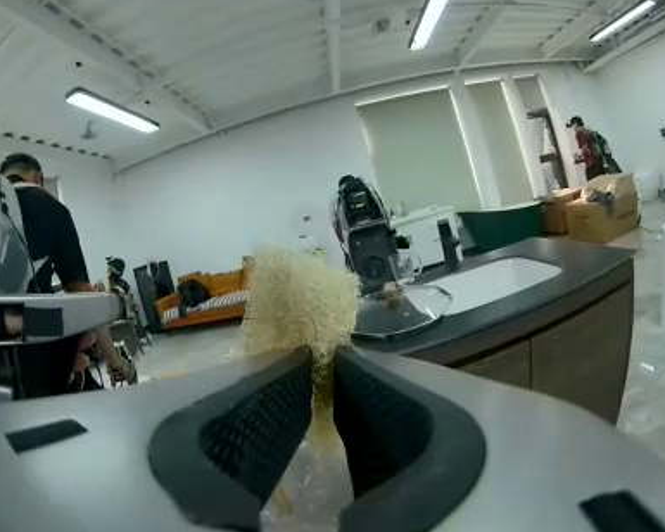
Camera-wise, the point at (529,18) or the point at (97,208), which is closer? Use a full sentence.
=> Of the two, the point at (529,18) and the point at (97,208), the one nearest the camera is the point at (529,18).
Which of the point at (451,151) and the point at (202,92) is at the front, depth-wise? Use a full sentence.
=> When the point at (451,151) and the point at (202,92) are compared by distance to the camera, the closer is the point at (202,92).
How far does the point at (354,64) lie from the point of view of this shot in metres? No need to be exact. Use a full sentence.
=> Along the camera's viewing axis, the point at (354,64) is 2.7 meters out.
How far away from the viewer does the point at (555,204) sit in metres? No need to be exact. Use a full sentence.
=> The photo places the point at (555,204) at a depth of 2.7 meters.
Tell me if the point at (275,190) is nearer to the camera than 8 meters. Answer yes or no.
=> Yes
